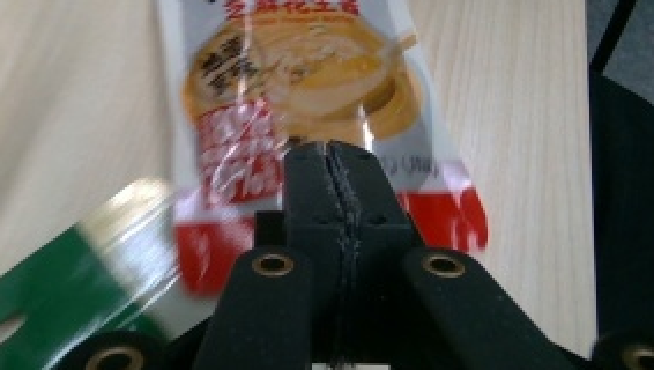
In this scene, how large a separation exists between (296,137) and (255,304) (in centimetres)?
8.7

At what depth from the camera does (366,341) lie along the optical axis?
0.264ft

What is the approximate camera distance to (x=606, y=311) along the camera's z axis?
246 millimetres

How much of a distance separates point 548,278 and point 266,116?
101mm

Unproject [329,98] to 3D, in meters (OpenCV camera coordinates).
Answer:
(0.000, -0.026, 0.151)

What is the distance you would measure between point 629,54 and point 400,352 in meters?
1.34

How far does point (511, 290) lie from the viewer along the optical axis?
6.31 inches

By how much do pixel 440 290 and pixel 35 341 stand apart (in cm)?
10.8

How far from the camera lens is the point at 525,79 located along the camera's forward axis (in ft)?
0.63

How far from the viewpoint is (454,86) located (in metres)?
0.18

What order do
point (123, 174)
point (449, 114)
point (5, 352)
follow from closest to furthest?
1. point (5, 352)
2. point (123, 174)
3. point (449, 114)

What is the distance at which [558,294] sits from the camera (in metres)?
0.16

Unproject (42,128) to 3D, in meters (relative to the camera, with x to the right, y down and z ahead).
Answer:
(-0.089, -0.018, 0.149)

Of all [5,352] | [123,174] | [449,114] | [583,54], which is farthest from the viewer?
[583,54]

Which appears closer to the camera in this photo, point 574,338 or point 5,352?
point 5,352

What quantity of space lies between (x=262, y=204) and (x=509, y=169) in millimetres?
88

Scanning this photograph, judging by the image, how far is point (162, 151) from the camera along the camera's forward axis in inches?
6.06

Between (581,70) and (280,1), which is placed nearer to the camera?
(280,1)

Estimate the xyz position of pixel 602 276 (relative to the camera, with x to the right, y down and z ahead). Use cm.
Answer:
(12.9, 4.3, 25.2)

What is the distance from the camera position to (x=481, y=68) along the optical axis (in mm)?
189

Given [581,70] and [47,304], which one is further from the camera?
[581,70]

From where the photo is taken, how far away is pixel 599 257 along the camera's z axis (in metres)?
0.26

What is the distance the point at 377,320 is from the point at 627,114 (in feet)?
0.91
